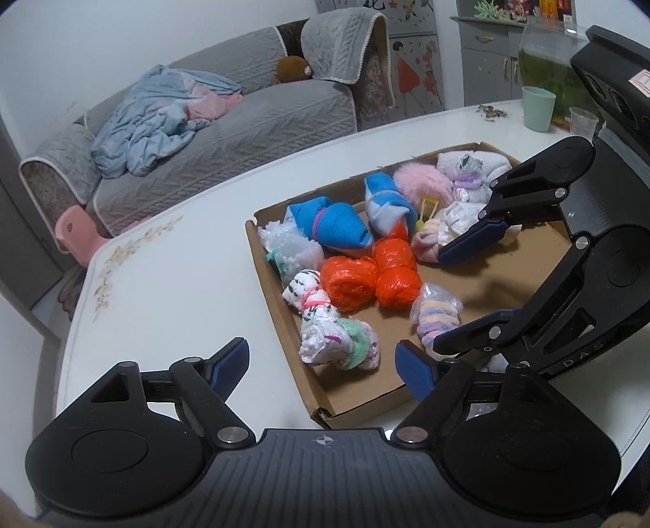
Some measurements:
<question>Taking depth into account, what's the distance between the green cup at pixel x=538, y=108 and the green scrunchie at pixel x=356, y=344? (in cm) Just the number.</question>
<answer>58.4</answer>
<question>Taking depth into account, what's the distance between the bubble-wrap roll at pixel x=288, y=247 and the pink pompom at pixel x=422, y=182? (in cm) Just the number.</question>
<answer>15.4</answer>
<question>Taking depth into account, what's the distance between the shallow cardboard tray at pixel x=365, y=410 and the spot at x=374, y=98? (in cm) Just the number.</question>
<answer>134.4</answer>
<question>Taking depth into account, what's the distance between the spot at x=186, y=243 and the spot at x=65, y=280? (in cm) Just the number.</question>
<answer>181.6</answer>
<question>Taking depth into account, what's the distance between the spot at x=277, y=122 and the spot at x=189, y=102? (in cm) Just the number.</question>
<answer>47.4</answer>
